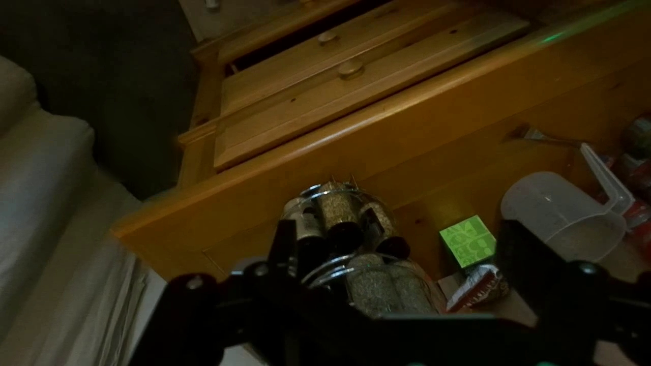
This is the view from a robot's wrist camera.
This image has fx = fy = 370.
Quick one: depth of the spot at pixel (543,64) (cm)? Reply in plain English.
I'd estimate 46.6 centimetres.
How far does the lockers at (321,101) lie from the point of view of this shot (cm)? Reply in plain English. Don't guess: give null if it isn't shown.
null
